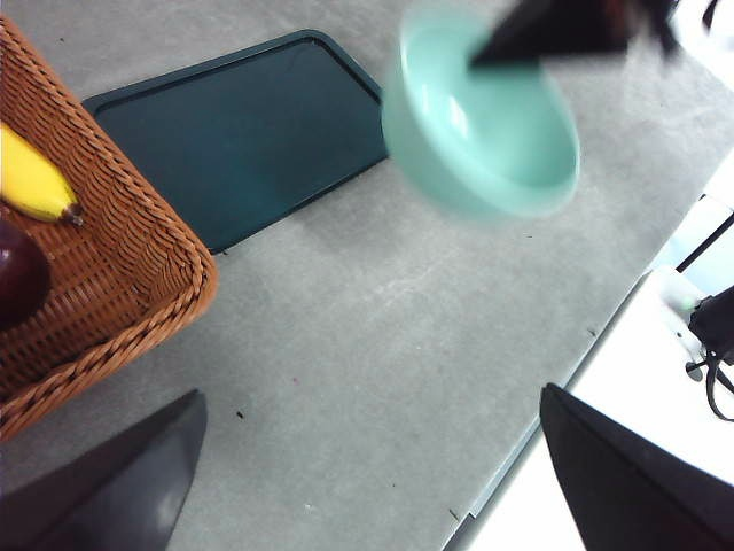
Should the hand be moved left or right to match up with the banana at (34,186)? left
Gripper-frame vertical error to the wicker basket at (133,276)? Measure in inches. down by 2.0 in
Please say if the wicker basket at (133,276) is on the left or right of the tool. left
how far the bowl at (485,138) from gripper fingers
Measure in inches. about 11.9 in
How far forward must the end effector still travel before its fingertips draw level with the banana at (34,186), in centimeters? about 20.9 cm
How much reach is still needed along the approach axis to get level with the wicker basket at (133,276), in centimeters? about 21.8 cm
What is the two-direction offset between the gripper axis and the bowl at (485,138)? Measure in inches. right by 3.1 in, then up by 1.3 in
